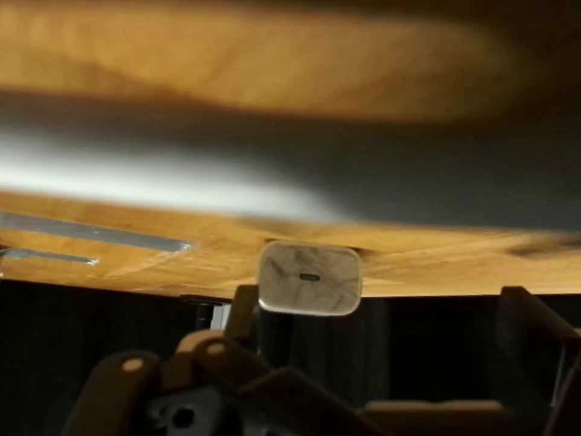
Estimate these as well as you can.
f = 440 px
### Tell me if point [141, 343] is beyond 50 cm from the camera. (Y/N)
Y

### Along the viewing direction, how far away is point [78, 295]? Measure in centimetres.
80.2 cm

### How far away does point [25, 360] sit from the point where this was shot? Measure in centimetres.
76.3 cm

### How far from point [141, 343] is point [147, 329]? Measure in centimetres.
2.5 cm

### Give me the range from the camera to point [147, 329]. Measure in centimetres.
84.2 cm

### What is the depth value of point [13, 346]? Measure in centimetres.
75.9 cm

